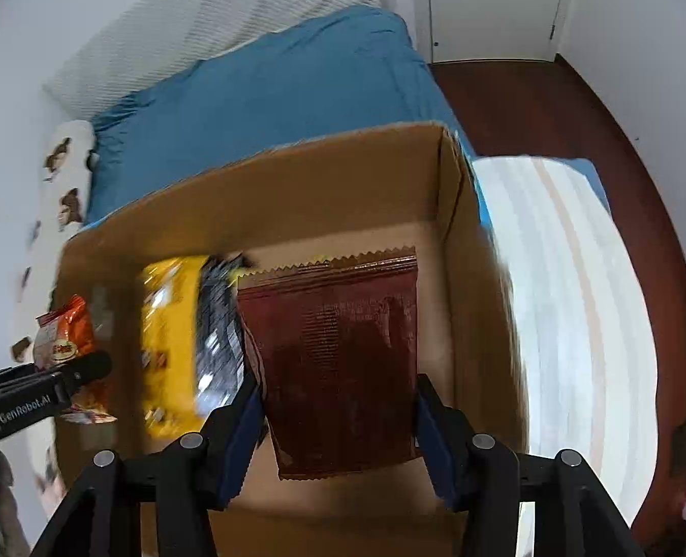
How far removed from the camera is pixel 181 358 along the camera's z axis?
20.4 cm

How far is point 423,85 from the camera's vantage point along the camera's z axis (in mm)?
707

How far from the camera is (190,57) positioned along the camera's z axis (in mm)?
989

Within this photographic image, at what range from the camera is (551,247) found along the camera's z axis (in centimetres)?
20.8

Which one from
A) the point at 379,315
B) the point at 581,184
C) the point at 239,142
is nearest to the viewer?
the point at 379,315

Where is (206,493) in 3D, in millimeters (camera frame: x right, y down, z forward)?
(-33, 51, 57)

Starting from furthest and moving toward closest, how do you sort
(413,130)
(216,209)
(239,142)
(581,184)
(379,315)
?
1. (239,142)
2. (581,184)
3. (216,209)
4. (413,130)
5. (379,315)

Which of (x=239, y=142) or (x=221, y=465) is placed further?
(x=239, y=142)

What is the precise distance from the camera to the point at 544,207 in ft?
0.72

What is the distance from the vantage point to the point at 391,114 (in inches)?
26.85

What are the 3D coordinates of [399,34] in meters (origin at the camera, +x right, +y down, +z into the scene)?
(0.193, -0.821, 0.799)

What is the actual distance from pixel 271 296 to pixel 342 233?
138mm

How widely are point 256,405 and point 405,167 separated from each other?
138 millimetres

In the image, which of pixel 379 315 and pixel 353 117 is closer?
pixel 379 315

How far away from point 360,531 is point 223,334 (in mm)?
180

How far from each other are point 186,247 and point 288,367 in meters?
0.17

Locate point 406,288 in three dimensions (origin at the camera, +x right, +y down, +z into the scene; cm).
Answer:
(1.9, 0.3, 9.3)

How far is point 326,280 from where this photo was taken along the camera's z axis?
0.09 meters

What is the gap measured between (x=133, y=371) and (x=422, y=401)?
0.26m

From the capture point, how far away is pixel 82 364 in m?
0.13

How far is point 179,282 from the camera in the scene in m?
0.22

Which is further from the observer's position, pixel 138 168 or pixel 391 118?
pixel 138 168

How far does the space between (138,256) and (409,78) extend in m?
0.79
